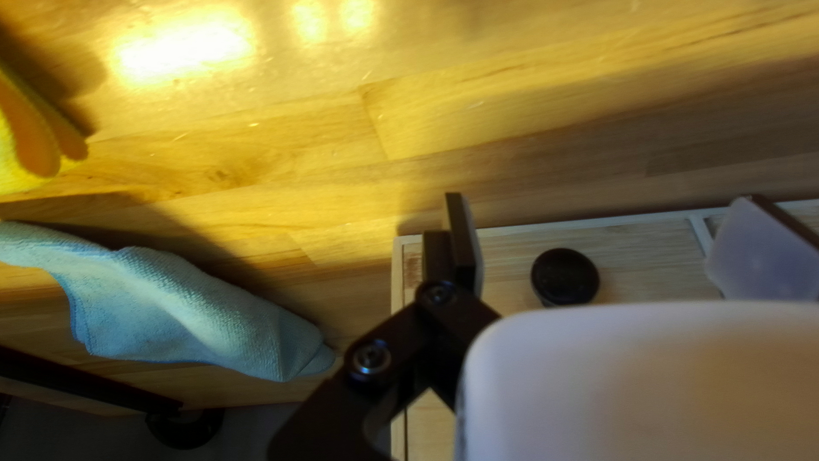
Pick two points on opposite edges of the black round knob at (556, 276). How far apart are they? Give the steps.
Physical span ≈ 3.0 cm
Edges: (531, 279), (598, 273)
Span in the image = √((598 − 531)² + (279 − 273)²) = 67 px
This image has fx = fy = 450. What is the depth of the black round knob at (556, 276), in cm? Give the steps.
Distance = focal length × physical span / span in the image = 450 × 3.0 / 67 = 20.1 cm
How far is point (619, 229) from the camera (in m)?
0.24
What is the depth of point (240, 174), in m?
0.22
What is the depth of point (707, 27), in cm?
15.6
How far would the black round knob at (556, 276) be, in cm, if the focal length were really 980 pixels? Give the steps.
Distance = focal length × physical span / span in the image = 980 × 3.0 / 67 = 43.9 cm
